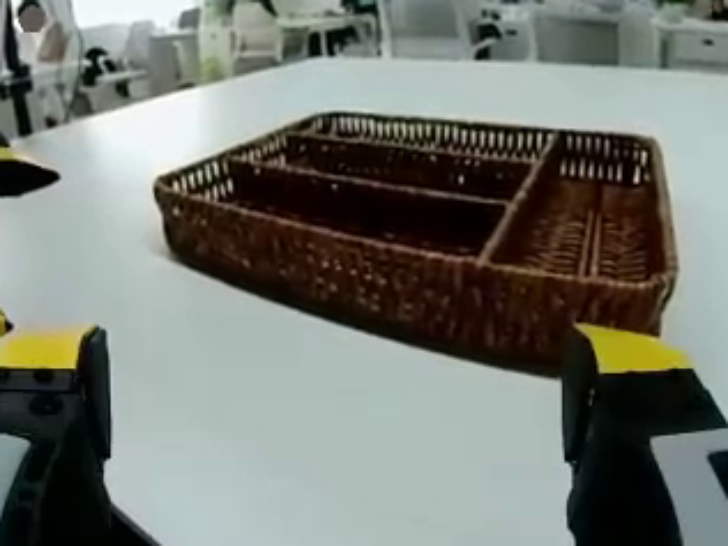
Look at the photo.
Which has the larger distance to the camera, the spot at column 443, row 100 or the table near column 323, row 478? spot at column 443, row 100
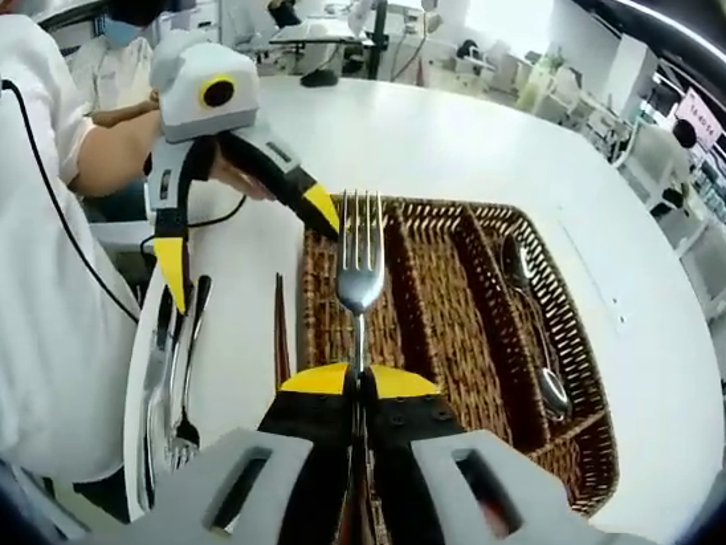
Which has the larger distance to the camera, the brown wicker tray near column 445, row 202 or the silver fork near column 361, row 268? brown wicker tray
